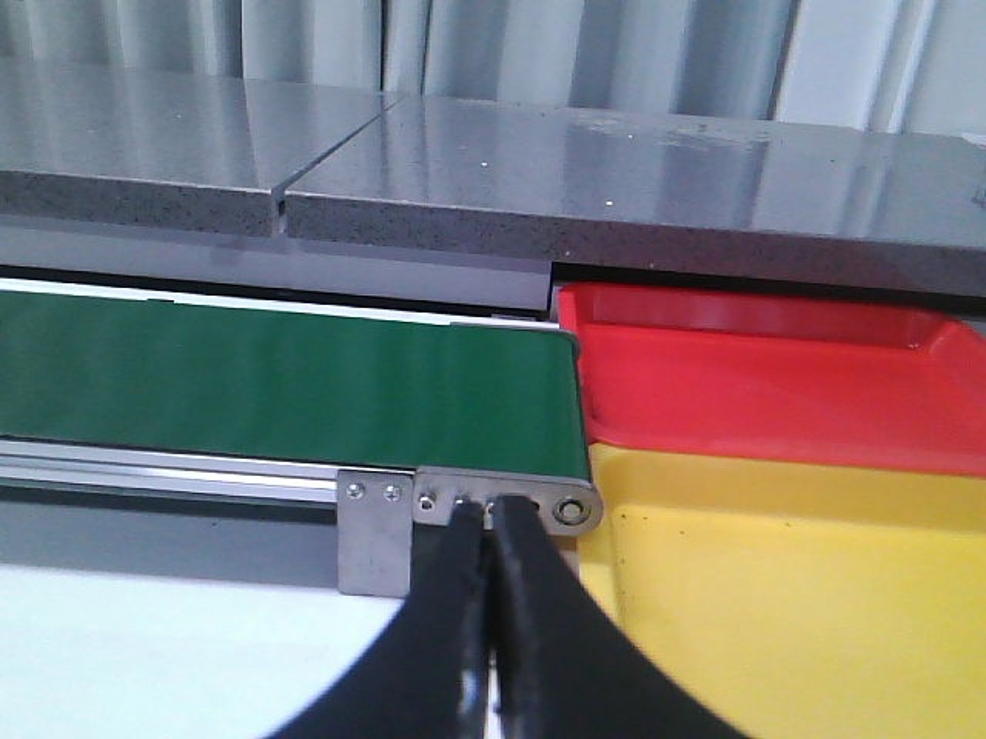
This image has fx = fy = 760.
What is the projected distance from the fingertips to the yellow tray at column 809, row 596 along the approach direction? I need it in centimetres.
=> 20.2 centimetres
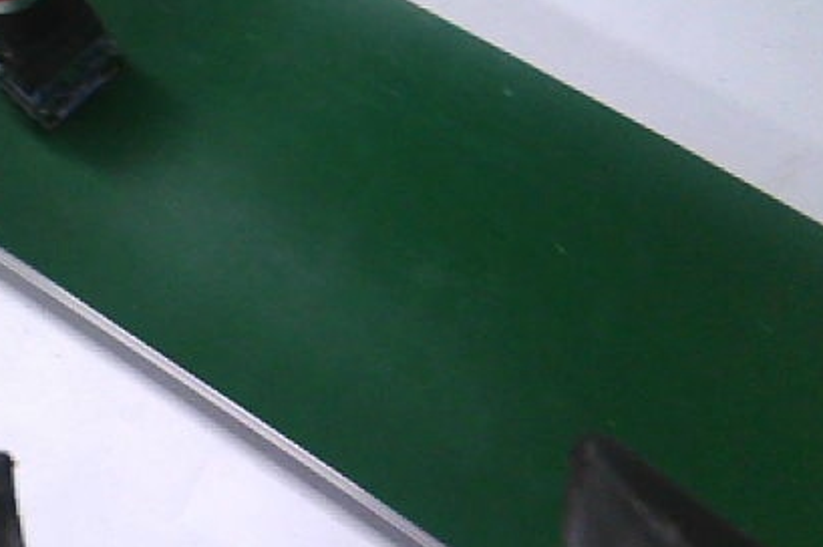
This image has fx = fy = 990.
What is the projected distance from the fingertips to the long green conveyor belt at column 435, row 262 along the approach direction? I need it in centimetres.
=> 18.5 centimetres
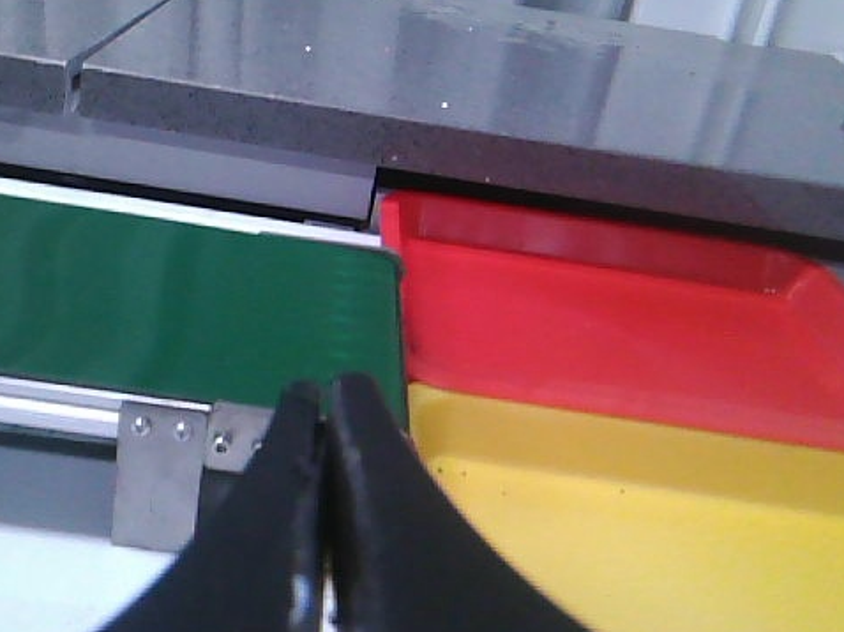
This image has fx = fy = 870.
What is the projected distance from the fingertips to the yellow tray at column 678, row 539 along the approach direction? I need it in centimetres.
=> 21.8 centimetres
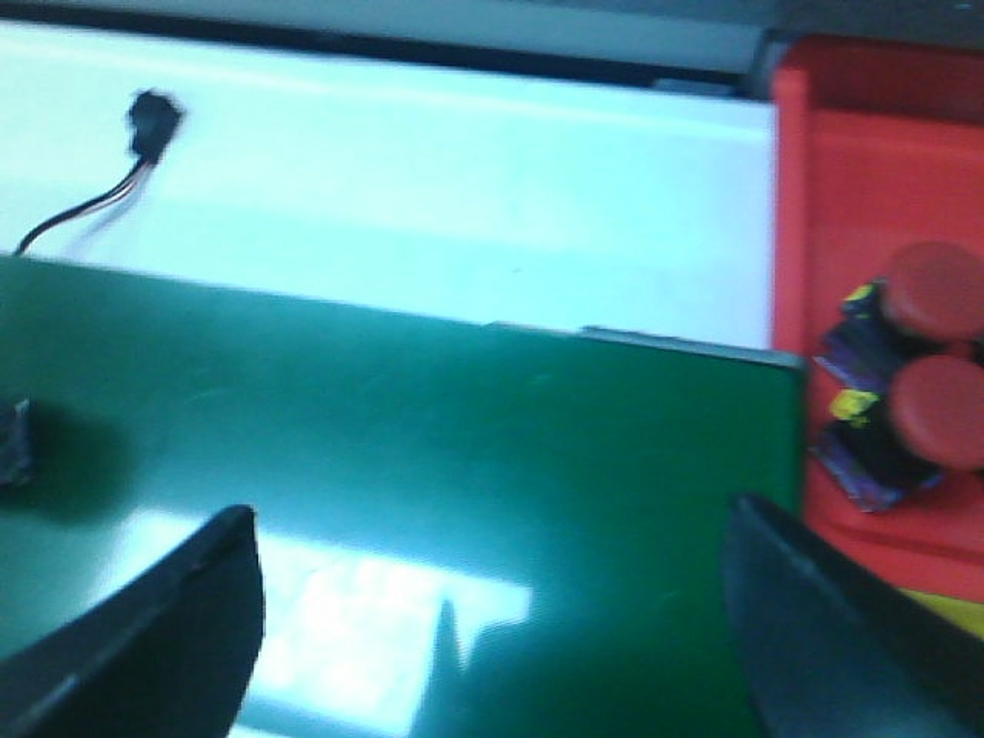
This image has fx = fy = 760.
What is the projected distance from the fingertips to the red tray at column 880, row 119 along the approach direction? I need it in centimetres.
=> 29.7 centimetres
